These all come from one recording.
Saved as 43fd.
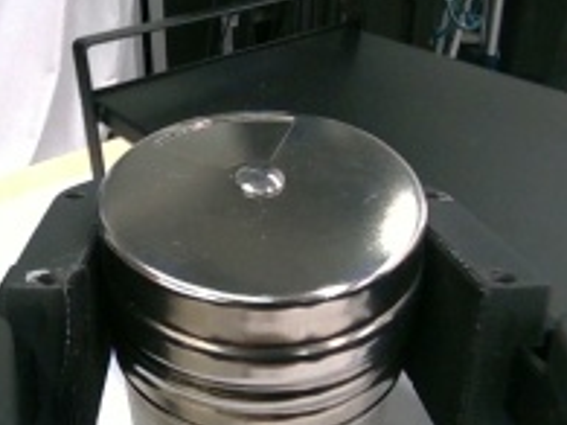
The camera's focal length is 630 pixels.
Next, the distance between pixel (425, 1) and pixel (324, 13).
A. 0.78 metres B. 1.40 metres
A
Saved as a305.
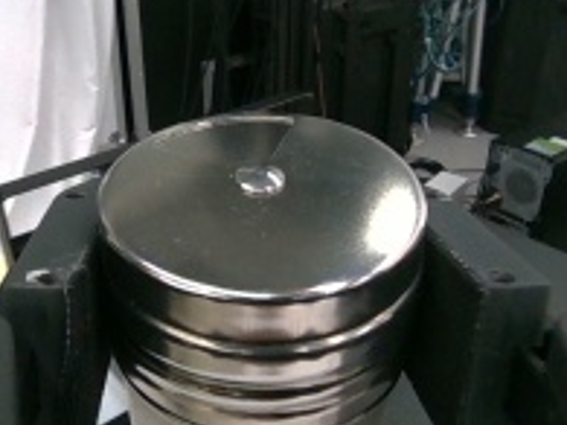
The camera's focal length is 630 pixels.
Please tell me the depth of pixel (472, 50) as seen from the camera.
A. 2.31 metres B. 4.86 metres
A
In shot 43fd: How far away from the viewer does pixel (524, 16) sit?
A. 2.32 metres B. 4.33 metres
A
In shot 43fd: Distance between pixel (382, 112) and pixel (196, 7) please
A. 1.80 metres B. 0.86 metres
A
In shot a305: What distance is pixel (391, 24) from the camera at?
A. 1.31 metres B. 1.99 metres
B
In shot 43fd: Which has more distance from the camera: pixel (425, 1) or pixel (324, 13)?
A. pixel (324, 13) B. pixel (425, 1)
B
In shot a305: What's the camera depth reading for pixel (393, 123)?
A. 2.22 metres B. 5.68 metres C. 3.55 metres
A
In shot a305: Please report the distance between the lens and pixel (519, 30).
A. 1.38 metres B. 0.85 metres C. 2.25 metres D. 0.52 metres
C
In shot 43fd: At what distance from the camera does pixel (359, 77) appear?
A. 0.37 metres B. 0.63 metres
A
